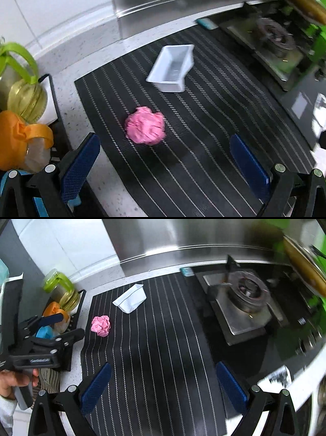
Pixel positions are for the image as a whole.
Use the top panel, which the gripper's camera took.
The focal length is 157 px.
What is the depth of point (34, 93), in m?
0.19
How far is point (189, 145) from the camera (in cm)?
21.3
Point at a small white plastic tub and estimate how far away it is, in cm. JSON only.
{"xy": [171, 69], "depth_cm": 27.5}
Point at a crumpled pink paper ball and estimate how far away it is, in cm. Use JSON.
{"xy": [145, 129], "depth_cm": 18.2}
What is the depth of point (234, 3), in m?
0.43
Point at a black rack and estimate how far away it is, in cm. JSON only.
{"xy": [64, 140], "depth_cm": 20.0}
